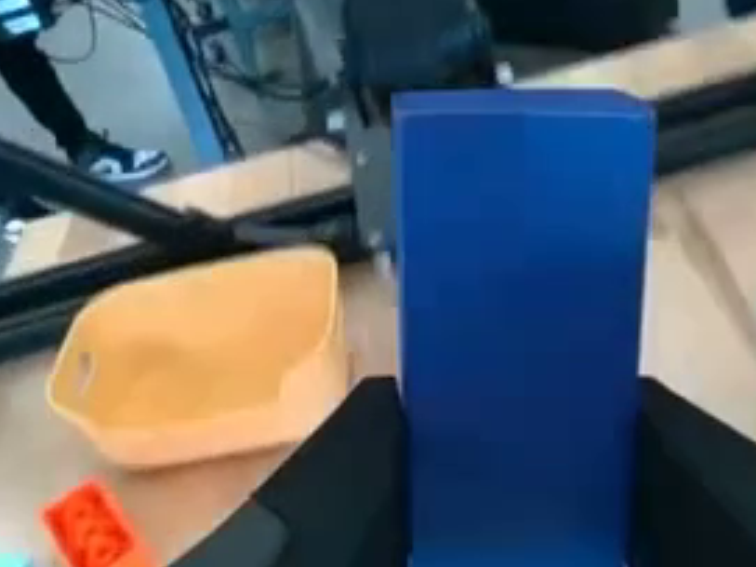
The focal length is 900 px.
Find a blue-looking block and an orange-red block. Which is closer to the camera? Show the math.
Blue-looking block: pixel (520, 163), depth ≈ 8.7 cm
Orange-red block: pixel (110, 562), depth ≈ 41.0 cm
Compare the depths: 8.7 < 41.0
Closer to the camera: blue-looking block
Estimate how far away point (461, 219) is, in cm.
8.8
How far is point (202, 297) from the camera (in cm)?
51.7
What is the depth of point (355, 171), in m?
0.611
